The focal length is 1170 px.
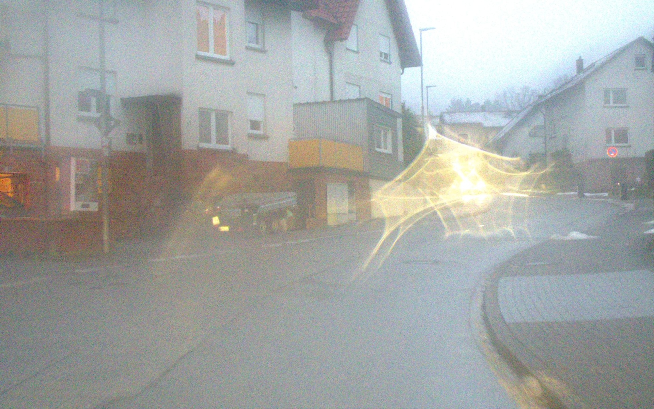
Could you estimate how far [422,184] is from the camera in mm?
49056

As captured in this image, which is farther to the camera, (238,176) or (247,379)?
(238,176)

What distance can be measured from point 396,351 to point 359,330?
62.4 inches

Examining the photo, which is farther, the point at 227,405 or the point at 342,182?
the point at 342,182

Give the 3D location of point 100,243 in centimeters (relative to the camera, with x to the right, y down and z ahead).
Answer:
(-445, 85, 2316)

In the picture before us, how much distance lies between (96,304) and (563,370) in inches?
272

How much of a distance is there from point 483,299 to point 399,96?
1655 inches

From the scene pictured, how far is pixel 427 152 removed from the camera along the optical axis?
60.3 metres

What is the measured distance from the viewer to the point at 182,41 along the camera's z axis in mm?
33178

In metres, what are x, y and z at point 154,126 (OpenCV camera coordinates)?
(-4.90, -2.10, 33.66)

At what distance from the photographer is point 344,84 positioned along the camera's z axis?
2005 inches

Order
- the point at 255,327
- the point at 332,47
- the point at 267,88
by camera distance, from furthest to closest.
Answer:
1. the point at 332,47
2. the point at 267,88
3. the point at 255,327

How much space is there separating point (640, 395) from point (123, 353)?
4.60 m

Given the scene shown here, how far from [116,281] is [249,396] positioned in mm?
8931

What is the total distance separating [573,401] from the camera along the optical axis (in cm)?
767

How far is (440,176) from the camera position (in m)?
47.7

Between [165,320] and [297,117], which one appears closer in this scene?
[165,320]

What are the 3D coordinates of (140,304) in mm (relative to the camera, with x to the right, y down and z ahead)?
(-2210, 1244, 13983)

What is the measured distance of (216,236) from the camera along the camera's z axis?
29686 millimetres

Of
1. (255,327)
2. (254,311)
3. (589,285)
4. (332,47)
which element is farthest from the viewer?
(332,47)

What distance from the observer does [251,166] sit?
3482 cm

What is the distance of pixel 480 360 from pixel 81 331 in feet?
13.5

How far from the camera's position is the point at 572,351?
9886 millimetres
